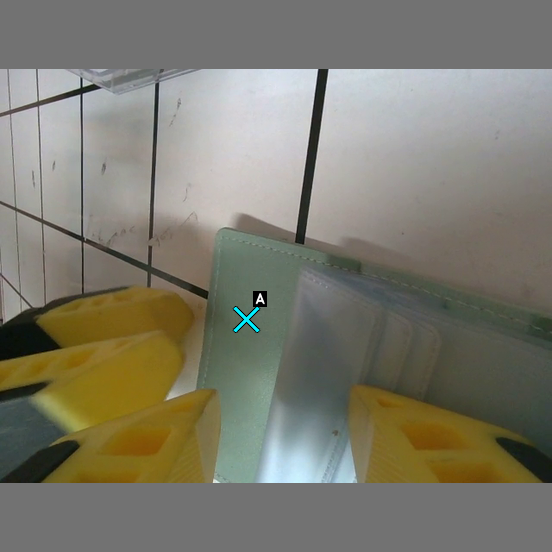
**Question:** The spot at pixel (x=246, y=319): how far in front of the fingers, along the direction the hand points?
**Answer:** 3.9 cm.

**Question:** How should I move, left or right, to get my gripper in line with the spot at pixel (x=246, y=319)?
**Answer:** Left.

